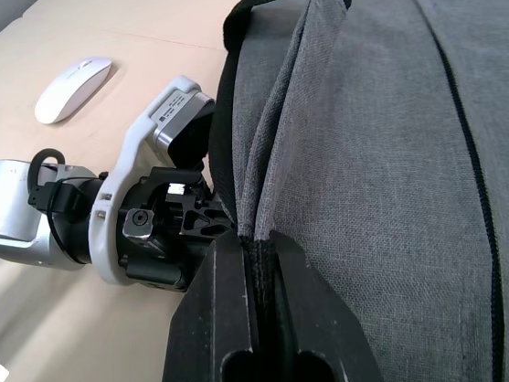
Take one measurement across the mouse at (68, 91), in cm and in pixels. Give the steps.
Real size ~ 10.7 cm
Edges: (39, 121), (102, 57)
Size in pixels = sqrt((102 - 39)**2 + (121 - 57)**2) = 90 px
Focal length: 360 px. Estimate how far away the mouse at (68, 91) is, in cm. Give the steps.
Distance = focal length * real size / size in pixels = 360 * 10.7 / 90 = 42.8 cm
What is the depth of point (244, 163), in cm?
10.1
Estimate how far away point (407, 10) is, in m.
0.204
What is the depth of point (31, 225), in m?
0.187
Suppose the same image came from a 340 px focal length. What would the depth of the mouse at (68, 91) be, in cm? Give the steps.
Distance = focal length * real size / size in pixels = 340 * 10.7 / 90 = 40.4 cm
